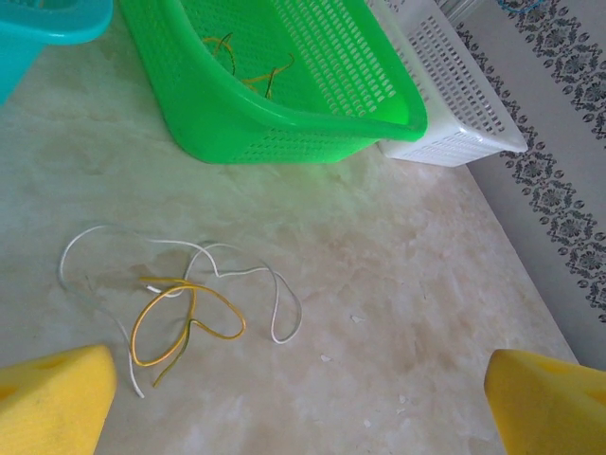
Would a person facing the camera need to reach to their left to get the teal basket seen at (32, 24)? No.
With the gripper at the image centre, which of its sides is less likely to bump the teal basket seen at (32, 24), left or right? Right.
